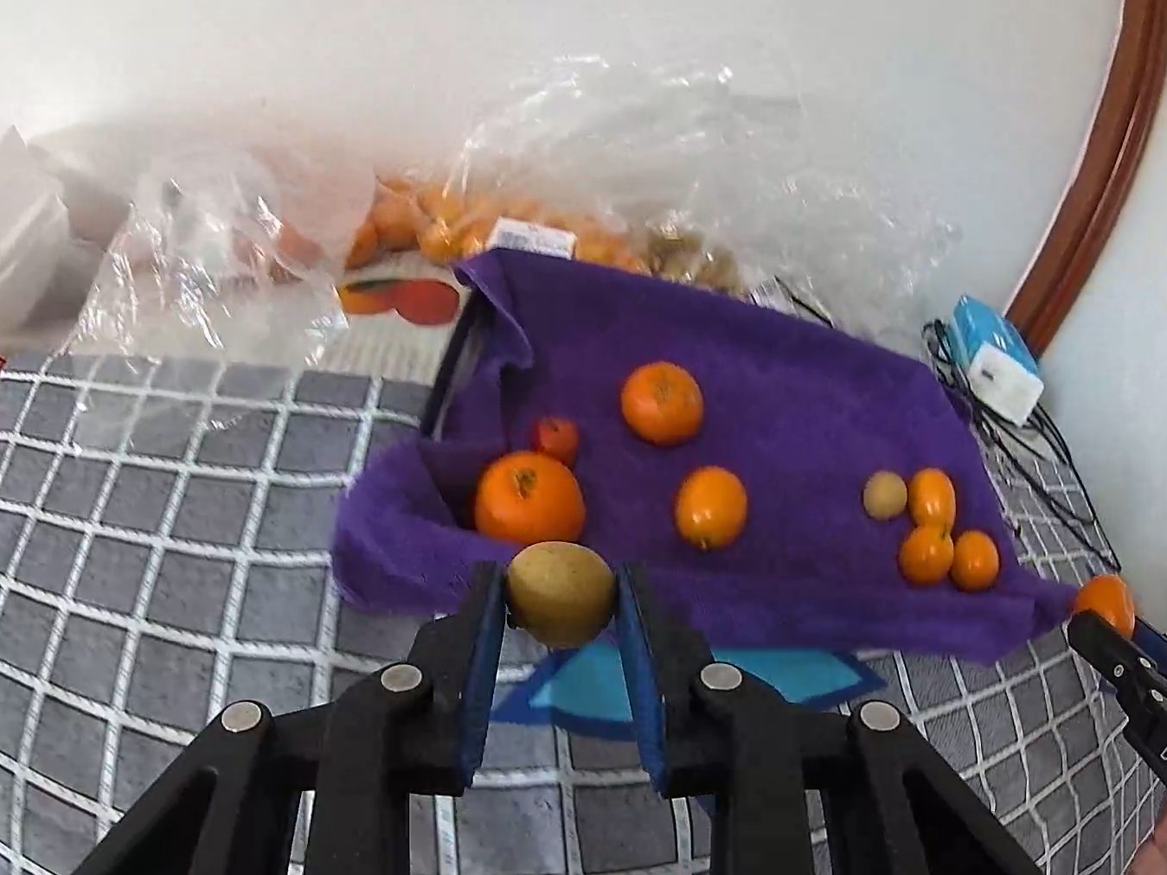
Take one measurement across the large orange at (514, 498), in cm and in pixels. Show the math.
True size ≈ 4.0 cm
Opposite edges: (473, 502), (581, 493)
Size in pixels = √((581 - 473)² + (502 - 493)²) = 108 px
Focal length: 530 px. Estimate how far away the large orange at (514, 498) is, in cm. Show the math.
Depth = focal length × true size / size in pixels = 530 × 4.0 / 108 = 19.6 cm
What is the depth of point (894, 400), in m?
0.332
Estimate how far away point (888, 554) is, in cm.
24.1
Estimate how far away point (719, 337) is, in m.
0.325
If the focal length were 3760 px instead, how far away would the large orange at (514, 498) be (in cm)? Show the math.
Depth = focal length × true size / size in pixels = 3760 × 4.0 / 108 = 139.3 cm
